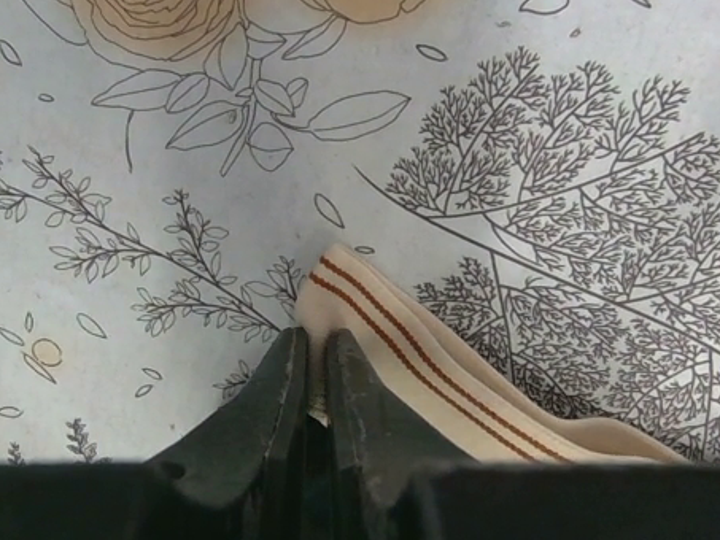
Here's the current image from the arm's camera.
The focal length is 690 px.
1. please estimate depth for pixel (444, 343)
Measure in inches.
5.9 in.
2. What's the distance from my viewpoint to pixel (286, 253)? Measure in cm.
14.7 cm.
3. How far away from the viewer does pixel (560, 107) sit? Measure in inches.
5.2 in.
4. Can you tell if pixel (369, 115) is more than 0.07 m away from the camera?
Yes.
